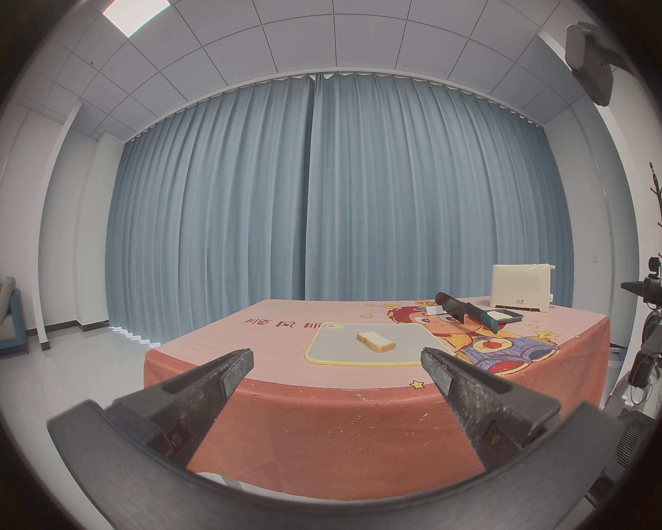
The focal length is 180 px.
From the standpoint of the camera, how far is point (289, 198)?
4.209 ft

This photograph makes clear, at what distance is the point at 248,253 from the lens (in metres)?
1.32

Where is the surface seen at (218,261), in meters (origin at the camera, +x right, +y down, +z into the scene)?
(-0.927, -0.033, 1.343)

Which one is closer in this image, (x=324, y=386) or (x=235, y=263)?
(x=324, y=386)

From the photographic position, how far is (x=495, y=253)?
4.003 ft

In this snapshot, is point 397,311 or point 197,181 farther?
point 197,181

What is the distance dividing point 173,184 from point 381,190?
1.99 meters

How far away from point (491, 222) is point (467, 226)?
29.2cm

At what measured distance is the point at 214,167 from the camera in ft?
4.32

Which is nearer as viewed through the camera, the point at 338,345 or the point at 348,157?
the point at 338,345

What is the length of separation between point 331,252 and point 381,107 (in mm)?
1421

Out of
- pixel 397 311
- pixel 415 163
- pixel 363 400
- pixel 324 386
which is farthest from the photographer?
pixel 415 163

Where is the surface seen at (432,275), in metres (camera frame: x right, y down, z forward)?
(0.771, 0.076, 1.259)

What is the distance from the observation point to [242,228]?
4.340 feet

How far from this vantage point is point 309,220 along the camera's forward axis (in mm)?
1256

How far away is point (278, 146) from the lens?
128.7 centimetres

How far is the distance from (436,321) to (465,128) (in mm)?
1962

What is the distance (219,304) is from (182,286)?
0.45m

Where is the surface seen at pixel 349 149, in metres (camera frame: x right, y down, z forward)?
(0.147, -0.927, 1.287)

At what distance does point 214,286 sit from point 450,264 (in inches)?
75.39

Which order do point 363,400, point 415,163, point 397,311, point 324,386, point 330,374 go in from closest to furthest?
point 363,400, point 324,386, point 330,374, point 397,311, point 415,163

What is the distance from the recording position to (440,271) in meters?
1.24

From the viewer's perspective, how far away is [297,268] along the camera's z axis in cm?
128.4
